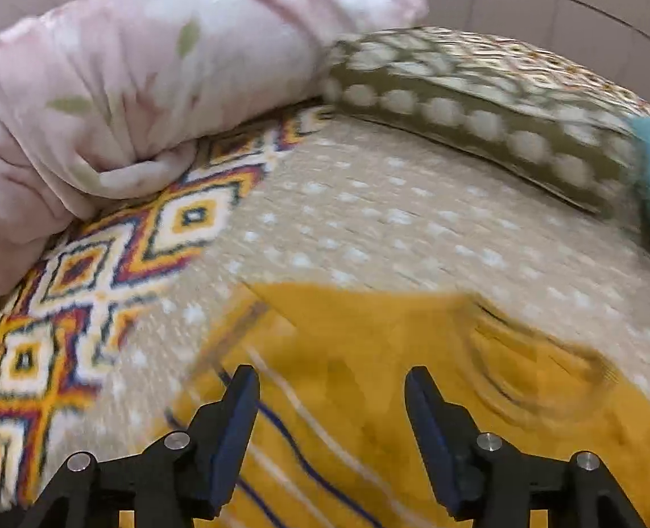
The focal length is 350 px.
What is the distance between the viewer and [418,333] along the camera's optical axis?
0.733 feet

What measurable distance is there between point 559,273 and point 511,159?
0.470 ft

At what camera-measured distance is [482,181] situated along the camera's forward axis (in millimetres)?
344

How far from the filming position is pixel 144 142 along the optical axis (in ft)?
1.099

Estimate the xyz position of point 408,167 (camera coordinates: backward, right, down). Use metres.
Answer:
(-0.362, 0.090, -0.105)

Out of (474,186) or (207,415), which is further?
(474,186)

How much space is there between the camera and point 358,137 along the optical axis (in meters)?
0.407

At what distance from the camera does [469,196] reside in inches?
12.93

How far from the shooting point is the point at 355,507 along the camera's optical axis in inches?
5.69

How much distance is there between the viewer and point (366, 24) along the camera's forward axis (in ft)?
1.530

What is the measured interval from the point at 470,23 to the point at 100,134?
1.859 m

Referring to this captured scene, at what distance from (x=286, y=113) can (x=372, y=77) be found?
0.502ft

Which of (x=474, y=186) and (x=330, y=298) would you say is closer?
(x=330, y=298)

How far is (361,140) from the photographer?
0.401 m

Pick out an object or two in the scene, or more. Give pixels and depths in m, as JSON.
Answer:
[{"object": "pink floral duvet", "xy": [81, 118], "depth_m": 0.248}, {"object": "olive dotted pillow", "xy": [479, 112], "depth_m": 0.325}, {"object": "garment", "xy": [394, 402], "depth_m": 0.184}]

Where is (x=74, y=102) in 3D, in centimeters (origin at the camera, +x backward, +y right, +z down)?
(-23.7, -23.3, -15.5)

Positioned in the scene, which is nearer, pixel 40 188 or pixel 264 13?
pixel 40 188

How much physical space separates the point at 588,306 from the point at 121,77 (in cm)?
47.8
